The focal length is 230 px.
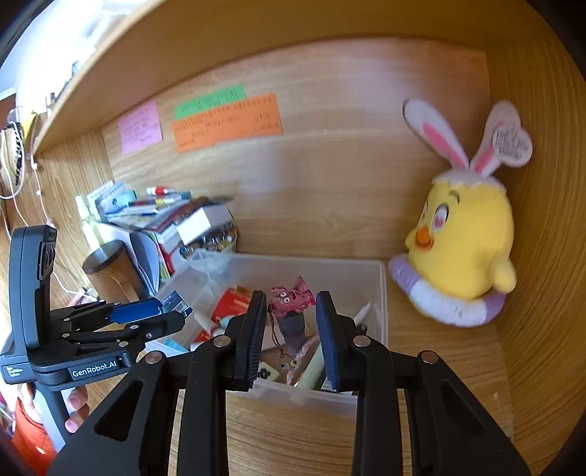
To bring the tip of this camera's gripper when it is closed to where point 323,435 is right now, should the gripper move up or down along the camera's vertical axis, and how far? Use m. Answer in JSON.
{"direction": "down", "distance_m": 0.145}

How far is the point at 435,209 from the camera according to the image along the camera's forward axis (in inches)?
8.20

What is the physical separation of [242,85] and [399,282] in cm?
34.3

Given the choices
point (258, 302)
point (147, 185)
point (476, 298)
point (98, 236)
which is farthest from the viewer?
point (147, 185)

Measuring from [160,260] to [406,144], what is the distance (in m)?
0.445

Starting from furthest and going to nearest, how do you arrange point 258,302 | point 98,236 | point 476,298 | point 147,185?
1. point 147,185
2. point 98,236
3. point 476,298
4. point 258,302

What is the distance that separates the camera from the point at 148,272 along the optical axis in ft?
1.165

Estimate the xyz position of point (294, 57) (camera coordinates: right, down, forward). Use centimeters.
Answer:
(0.8, -25.7, 23.5)

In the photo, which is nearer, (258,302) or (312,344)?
(258,302)

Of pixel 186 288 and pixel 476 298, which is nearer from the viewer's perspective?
pixel 476 298

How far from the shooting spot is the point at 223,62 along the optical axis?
24.5 cm

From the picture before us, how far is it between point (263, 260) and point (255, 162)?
0.164 m

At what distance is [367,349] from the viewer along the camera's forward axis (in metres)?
0.070

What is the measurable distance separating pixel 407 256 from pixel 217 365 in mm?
258

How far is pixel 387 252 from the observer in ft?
1.179

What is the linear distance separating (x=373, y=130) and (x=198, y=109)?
0.281 m

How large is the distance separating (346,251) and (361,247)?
0.026m

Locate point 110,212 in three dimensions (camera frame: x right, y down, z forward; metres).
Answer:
(-0.391, -0.067, 0.377)

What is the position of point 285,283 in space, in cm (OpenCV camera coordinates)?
(-0.4, 5.4, 29.9)

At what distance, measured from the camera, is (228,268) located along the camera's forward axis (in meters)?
0.316

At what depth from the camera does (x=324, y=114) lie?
27.6 cm

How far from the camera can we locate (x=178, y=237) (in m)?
0.382

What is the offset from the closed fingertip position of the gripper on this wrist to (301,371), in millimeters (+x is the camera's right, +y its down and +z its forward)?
(12, 94, 75)

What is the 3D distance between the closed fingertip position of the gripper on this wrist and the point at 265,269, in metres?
0.169

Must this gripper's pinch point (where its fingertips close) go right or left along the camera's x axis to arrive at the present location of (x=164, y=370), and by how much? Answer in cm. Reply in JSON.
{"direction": "left", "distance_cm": 4.4}

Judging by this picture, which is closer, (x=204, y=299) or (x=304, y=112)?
(x=304, y=112)

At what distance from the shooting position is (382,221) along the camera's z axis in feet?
1.101
